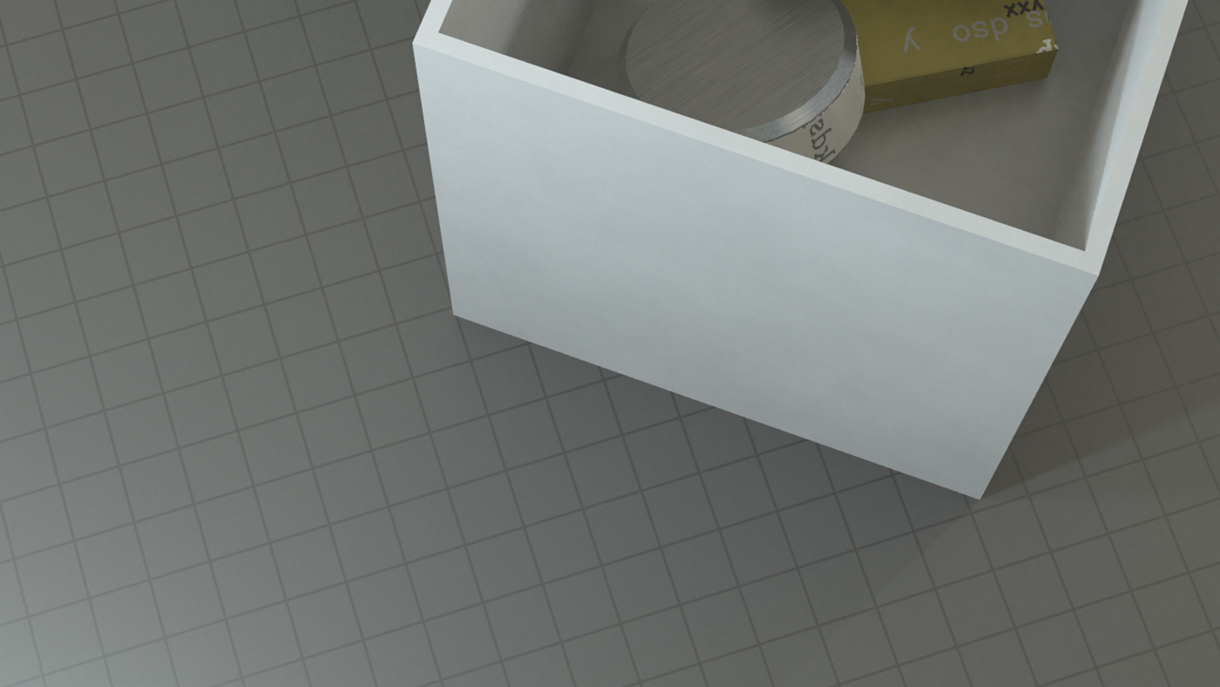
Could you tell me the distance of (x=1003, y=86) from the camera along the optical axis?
93.7 centimetres

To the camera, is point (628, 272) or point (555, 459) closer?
point (628, 272)

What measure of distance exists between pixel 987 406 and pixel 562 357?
0.173m

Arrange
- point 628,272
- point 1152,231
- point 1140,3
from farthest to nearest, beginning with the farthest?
point 1152,231 > point 1140,3 > point 628,272

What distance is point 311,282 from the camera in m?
0.912

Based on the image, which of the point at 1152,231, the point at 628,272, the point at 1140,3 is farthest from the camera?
the point at 1152,231

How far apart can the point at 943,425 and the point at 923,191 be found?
124 millimetres

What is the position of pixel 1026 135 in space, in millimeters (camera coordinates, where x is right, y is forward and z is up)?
(154, 930, 77)

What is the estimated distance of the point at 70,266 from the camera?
91.3 cm

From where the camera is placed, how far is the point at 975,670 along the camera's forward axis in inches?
34.09

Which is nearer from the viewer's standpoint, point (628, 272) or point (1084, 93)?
point (628, 272)

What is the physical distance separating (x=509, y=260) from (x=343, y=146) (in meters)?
0.125

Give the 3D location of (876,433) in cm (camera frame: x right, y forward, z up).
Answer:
(9.2, 86.2, -3.1)

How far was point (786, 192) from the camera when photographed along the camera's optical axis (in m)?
0.703

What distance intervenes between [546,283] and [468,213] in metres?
0.048

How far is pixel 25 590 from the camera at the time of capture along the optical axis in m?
0.873

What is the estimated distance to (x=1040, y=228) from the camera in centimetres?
91.8

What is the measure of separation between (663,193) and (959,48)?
219 mm

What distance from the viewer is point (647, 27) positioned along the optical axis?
887 millimetres

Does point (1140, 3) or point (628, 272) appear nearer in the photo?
point (628, 272)

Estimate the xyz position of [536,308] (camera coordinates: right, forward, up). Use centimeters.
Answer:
(-2.6, 86.9, 1.2)

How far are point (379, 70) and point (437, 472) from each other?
15.9 centimetres

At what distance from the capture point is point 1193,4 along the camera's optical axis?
0.952m
